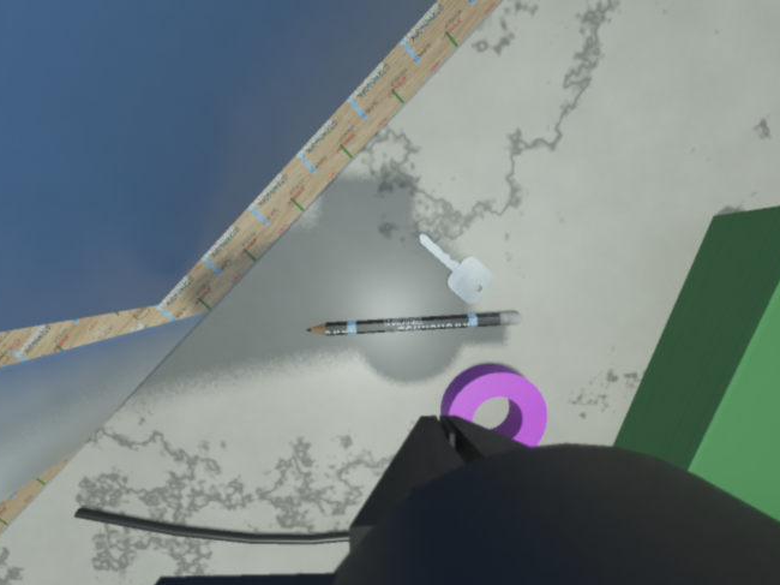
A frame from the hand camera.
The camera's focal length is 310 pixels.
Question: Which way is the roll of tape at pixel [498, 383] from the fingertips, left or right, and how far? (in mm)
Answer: 52 mm right.

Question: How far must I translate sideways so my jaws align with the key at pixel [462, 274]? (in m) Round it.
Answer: 0.03 m right.

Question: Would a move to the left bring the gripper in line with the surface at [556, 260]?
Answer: No.

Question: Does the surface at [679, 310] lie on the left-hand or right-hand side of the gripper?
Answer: Right.

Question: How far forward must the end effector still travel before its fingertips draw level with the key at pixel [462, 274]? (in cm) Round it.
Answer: 8 cm.

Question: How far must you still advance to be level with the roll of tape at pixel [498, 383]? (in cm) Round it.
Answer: 7 cm.

